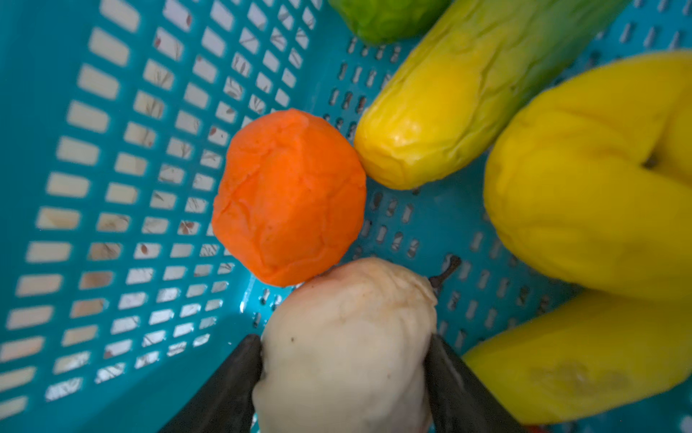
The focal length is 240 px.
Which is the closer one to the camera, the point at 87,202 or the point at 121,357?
the point at 87,202

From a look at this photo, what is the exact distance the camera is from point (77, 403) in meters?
0.097

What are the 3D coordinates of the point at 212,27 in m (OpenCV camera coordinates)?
(-0.051, -0.067, 0.095)

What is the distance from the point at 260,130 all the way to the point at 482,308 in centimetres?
12.8

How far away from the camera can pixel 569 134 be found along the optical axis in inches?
2.60

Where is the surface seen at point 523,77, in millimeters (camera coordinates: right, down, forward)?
(63, -44, 85)

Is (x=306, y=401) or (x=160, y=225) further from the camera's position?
(x=160, y=225)

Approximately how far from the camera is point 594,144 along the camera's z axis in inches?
2.50

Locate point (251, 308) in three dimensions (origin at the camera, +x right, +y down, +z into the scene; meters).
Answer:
(-0.058, 0.058, 0.152)

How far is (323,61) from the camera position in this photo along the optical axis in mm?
144

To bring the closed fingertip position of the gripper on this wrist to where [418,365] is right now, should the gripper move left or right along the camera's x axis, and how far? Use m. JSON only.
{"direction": "right", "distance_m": 0.026}

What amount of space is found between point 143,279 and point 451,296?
142 millimetres

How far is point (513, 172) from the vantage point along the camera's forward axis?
0.075 m

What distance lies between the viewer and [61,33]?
0.216 ft

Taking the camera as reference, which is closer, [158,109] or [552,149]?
[552,149]

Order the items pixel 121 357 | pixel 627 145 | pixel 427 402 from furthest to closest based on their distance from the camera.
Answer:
1. pixel 121 357
2. pixel 427 402
3. pixel 627 145

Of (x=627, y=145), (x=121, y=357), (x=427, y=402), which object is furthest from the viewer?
(x=121, y=357)

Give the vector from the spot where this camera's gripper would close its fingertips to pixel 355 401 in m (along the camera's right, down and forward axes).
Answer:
(0.004, 0.000, -0.026)

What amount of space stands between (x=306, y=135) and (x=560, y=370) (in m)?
0.120

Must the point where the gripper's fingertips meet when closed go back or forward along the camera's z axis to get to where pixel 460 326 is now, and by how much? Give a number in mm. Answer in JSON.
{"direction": "forward", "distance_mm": 27}

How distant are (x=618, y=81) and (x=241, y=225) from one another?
123 millimetres

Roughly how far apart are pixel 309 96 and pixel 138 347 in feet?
0.483

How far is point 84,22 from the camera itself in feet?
0.225

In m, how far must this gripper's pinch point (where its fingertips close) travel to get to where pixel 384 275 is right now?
0.032

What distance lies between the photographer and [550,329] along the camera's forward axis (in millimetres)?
94

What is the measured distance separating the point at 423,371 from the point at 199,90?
13.1cm

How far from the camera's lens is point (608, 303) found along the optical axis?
0.088 meters
